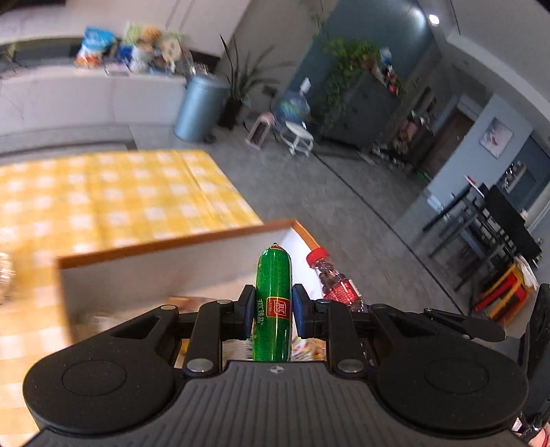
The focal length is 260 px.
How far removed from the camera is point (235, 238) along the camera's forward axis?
26.2 cm

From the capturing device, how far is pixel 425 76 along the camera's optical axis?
294.8cm

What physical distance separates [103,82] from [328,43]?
5.831ft

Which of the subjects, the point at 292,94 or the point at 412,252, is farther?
the point at 292,94

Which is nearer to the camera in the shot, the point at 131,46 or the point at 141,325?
the point at 141,325

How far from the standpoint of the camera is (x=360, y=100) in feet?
7.419

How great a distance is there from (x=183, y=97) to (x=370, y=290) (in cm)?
151.0

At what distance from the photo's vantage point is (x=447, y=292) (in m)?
1.587

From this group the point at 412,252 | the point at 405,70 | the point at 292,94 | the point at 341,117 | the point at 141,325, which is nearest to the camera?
the point at 141,325

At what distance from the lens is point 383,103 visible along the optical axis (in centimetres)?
254.4

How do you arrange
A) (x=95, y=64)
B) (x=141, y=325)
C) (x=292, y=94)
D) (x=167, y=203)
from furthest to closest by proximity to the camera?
(x=292, y=94) → (x=95, y=64) → (x=167, y=203) → (x=141, y=325)

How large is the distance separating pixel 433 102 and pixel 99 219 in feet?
16.869

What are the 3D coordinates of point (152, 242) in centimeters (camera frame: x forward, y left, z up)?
(19.3, 10.0, -1.1)

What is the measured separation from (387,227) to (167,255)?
189.3 centimetres

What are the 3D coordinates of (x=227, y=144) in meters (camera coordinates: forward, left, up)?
(1.587, 0.312, 0.551)

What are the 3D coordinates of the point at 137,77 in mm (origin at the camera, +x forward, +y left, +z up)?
(1055, 742, 816)

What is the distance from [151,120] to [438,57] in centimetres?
414.4

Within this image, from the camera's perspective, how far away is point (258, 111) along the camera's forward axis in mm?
2090

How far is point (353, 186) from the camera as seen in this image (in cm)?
210.0

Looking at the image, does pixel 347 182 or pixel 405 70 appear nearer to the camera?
pixel 347 182

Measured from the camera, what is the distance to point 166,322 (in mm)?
83

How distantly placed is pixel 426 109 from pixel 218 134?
4026mm

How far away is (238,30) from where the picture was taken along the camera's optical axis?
137.1cm
